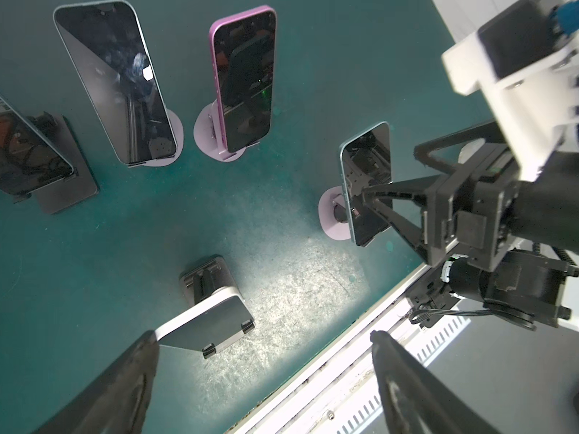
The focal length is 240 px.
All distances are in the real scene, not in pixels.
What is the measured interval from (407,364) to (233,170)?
32.7 cm

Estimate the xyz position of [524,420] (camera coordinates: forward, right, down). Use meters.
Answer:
(0.501, 0.417, 0.341)

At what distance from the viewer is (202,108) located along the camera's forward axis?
353mm

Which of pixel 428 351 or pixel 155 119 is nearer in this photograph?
pixel 155 119

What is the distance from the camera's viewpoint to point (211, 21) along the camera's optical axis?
36.0 cm

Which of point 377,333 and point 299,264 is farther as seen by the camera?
point 299,264

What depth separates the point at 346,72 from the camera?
0.425 metres

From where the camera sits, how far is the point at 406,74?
0.461m

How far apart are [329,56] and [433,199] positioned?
0.350 meters

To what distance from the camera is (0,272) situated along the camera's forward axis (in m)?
0.274

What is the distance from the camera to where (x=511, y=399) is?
0.495 meters

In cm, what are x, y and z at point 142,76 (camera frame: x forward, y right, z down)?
(23.5, -15.4, -13.7)

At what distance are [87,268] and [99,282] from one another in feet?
0.081

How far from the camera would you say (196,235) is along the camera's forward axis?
0.346m

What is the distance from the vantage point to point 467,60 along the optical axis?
0.515ft

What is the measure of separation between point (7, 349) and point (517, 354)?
31.65 inches

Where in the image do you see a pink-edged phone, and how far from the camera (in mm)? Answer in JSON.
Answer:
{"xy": [246, 75], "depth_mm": 248}
